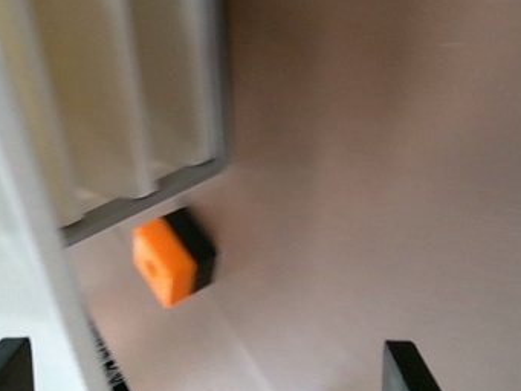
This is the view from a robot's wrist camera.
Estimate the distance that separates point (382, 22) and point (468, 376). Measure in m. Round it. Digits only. 0.24
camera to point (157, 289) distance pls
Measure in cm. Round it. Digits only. 71
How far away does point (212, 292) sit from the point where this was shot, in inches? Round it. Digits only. 29
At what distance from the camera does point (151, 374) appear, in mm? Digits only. 1170
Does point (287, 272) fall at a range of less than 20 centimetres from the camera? no
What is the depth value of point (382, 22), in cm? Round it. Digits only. 34
